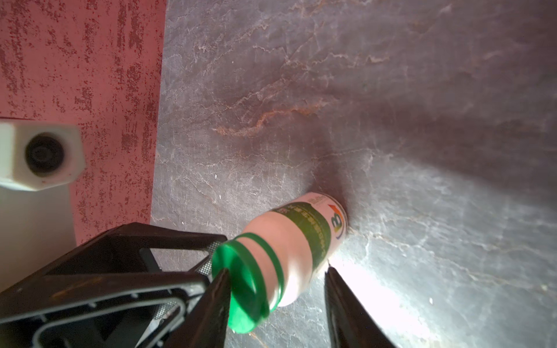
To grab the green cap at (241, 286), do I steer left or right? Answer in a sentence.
To bring the tool in line with the green cap at (241, 286), nudge it left.
